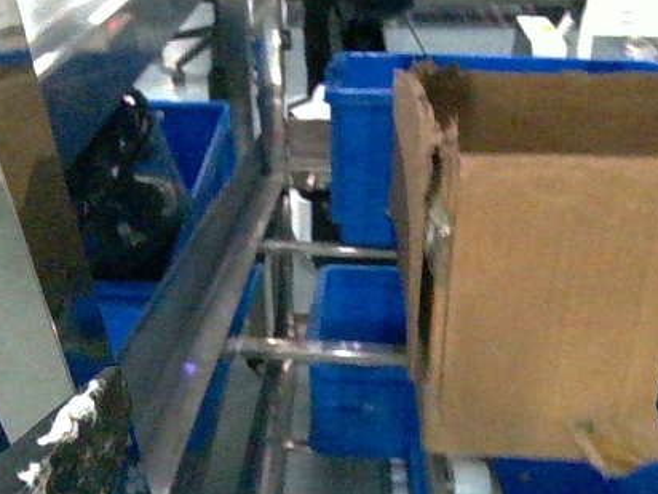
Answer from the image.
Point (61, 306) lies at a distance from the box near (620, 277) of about 259 mm.
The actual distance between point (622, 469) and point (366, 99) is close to 428 mm.
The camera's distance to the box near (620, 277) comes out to 322 mm.
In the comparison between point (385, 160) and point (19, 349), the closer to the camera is point (19, 349).
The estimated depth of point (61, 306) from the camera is 231 mm.
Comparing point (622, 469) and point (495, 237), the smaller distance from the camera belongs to point (495, 237).
